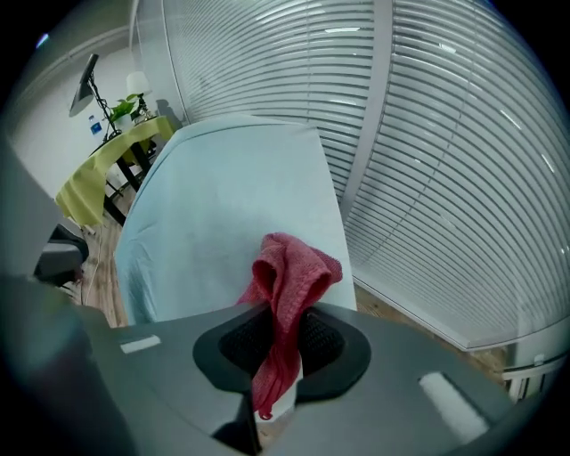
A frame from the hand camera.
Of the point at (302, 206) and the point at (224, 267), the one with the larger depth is the point at (302, 206).
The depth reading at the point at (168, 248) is 105 mm.
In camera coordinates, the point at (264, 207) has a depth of 128 mm.
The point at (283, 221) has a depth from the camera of 128 mm.
